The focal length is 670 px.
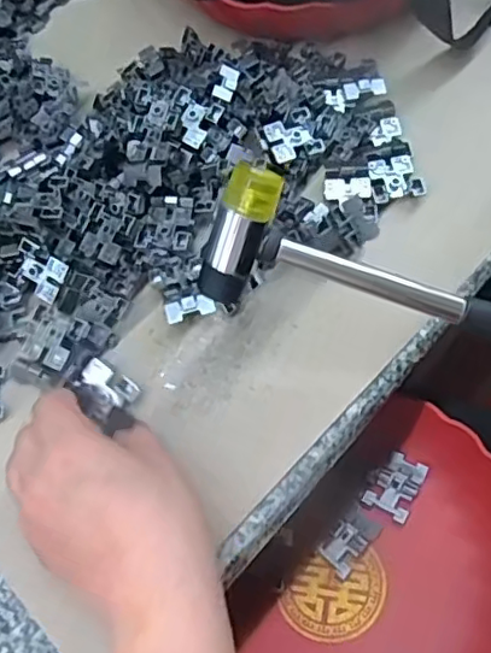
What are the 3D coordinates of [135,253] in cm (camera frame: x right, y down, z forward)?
(-6.5, -4.4, 39.8)

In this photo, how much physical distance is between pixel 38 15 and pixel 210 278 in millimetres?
355

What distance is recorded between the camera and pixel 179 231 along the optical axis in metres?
0.403

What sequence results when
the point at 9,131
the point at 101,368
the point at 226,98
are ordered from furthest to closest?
the point at 9,131 > the point at 226,98 > the point at 101,368

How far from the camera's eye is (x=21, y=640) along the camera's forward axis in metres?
0.324

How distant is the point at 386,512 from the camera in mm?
464

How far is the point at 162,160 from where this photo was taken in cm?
40.0

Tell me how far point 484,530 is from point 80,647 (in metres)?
0.261

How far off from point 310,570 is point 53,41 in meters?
0.446

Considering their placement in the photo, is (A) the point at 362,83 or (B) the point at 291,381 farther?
(A) the point at 362,83

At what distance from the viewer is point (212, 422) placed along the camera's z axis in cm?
36.5

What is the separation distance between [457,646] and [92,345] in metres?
0.282

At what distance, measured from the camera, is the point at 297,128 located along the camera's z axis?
421 mm

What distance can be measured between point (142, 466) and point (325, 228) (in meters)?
0.184

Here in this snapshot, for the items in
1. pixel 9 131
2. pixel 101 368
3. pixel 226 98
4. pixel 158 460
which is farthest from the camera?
pixel 9 131

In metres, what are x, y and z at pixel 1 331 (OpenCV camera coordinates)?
(-0.142, 0.003, 0.391)

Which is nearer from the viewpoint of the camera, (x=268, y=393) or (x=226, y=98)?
(x=268, y=393)

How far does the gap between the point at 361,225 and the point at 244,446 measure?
151 millimetres

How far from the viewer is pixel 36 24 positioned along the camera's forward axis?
52.8 cm

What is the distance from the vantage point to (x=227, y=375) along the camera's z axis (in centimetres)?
37.5

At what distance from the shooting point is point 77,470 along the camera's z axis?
27.8cm

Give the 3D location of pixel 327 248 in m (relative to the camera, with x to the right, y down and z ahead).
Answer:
(0.048, -0.046, 0.392)

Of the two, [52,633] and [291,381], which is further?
[291,381]
